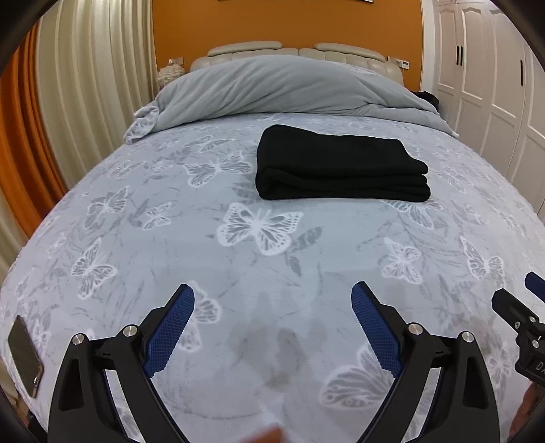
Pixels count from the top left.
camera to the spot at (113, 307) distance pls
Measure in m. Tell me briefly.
It's 0.189m away.
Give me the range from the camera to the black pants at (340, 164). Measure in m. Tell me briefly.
Close to 0.317m.
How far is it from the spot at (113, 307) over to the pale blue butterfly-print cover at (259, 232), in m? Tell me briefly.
Best guess: 0.216m.
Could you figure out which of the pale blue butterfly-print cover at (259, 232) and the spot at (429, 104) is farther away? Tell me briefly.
The spot at (429, 104) is deeper.
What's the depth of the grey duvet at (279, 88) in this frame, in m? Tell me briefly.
Depth: 0.705m.
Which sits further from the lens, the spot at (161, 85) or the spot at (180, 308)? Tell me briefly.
It would be the spot at (161, 85).
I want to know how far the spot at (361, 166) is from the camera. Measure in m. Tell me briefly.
I'd estimate 0.309m.
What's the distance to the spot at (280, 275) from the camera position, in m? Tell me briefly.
Roughly 0.227m.
